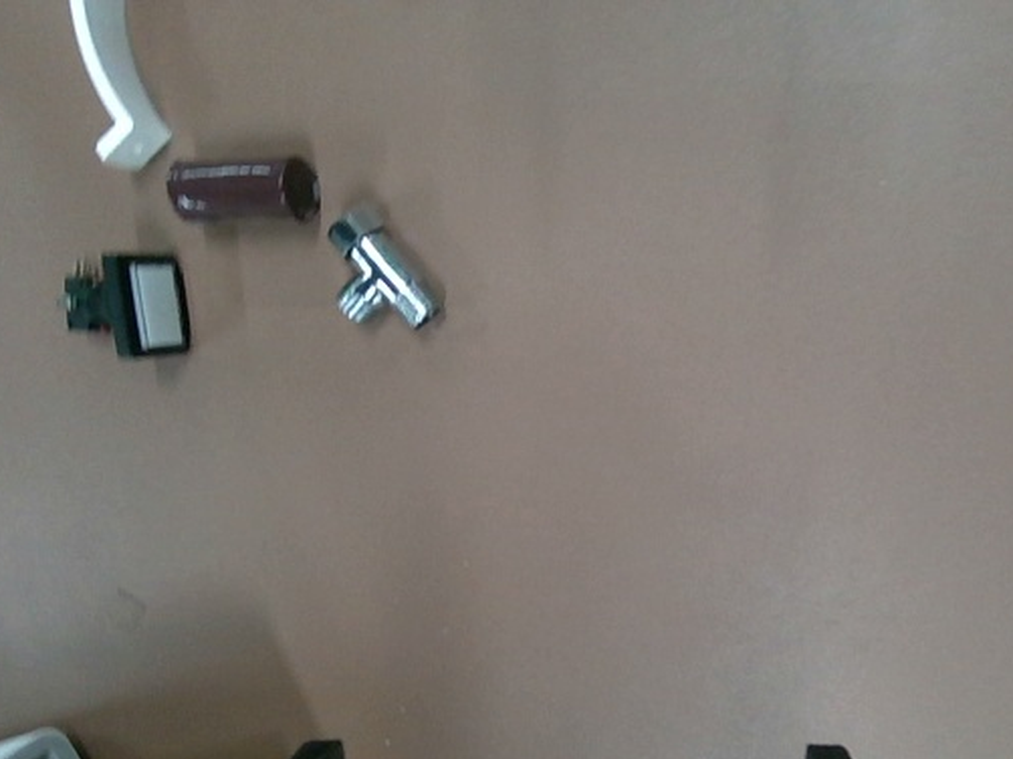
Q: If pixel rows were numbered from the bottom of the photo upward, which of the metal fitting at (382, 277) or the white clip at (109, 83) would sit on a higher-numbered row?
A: the white clip
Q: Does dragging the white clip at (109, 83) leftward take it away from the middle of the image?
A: yes
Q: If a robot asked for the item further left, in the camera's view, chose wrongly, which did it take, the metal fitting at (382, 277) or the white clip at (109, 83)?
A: the metal fitting
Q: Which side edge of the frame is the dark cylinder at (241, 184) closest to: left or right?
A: left
